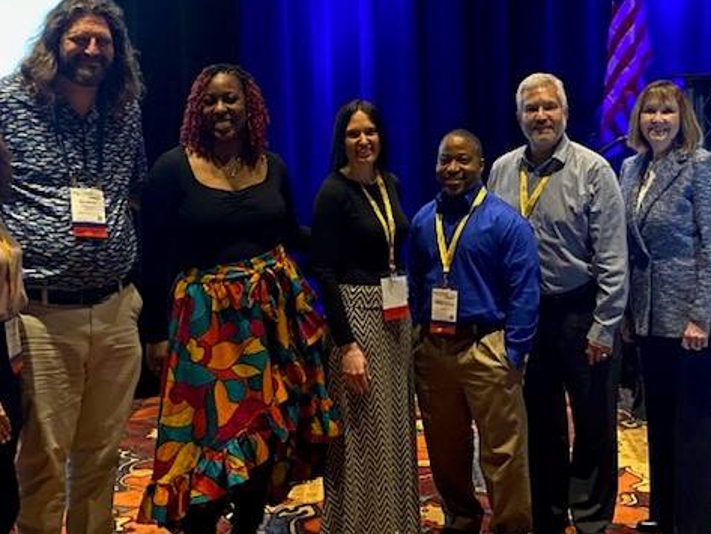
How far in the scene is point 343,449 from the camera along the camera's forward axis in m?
2.85

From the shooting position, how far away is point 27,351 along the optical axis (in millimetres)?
2405

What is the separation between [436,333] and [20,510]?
125 centimetres

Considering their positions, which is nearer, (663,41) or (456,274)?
(456,274)

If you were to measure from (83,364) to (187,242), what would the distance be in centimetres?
41

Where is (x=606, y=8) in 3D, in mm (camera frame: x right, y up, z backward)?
(1446, 1489, -5821)

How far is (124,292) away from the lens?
2626 millimetres

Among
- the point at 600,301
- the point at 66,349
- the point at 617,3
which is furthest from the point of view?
the point at 617,3

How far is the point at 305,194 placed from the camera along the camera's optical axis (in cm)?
593

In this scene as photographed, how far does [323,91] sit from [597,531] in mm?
3465

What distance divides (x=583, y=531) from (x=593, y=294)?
0.75 metres

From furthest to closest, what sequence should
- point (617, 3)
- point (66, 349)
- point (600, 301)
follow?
point (617, 3)
point (600, 301)
point (66, 349)

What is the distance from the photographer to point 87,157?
2510 mm

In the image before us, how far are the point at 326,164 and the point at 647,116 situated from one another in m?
3.09

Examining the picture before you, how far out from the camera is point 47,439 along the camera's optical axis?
2.44 metres

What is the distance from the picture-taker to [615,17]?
219 inches

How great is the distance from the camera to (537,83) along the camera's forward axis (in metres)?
3.00

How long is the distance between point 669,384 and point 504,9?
3.27 m

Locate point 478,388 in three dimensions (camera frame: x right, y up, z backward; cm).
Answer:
(36, -36, -291)

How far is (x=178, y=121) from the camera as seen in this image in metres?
5.56

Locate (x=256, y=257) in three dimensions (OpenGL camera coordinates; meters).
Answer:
(-0.27, 0.02, -2.66)

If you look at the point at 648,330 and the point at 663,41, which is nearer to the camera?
the point at 648,330

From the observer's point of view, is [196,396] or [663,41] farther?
[663,41]
